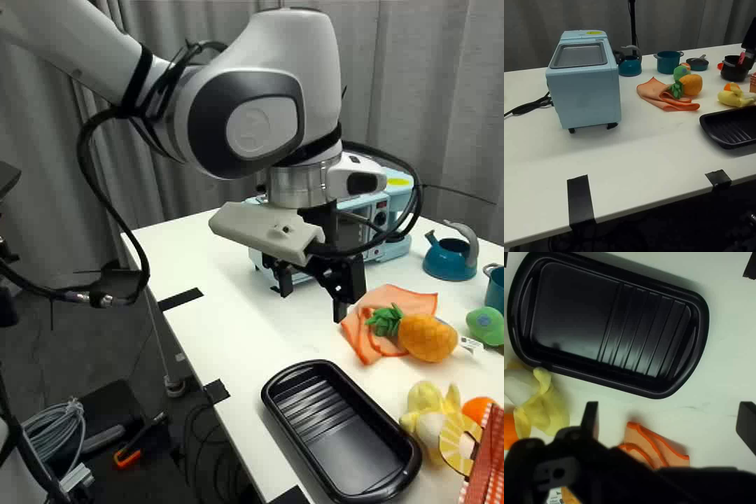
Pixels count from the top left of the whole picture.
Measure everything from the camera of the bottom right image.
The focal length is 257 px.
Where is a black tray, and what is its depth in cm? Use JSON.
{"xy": [573, 311], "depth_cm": 34.3}
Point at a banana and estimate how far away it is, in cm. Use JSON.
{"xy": [545, 411], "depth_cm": 35.0}
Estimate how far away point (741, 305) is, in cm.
34.2
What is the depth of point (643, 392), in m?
0.368
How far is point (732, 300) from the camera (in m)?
0.339
